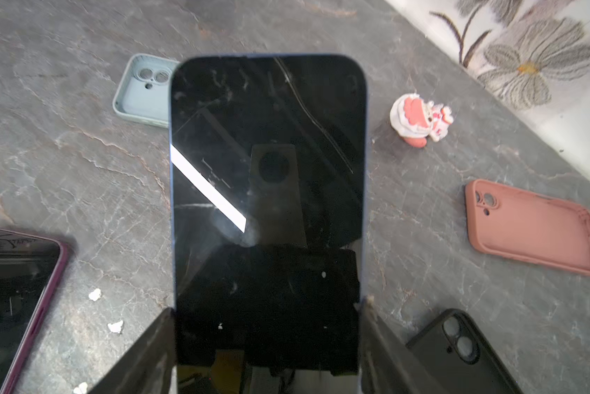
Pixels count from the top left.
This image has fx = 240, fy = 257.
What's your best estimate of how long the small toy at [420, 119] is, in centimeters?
Around 6.6 cm
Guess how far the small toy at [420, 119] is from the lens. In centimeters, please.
Around 24.9 cm
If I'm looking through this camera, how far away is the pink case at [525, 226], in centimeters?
Around 26.0 cm
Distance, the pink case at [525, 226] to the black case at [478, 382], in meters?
Around 0.166 m
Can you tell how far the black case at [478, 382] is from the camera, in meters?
Around 0.203 m
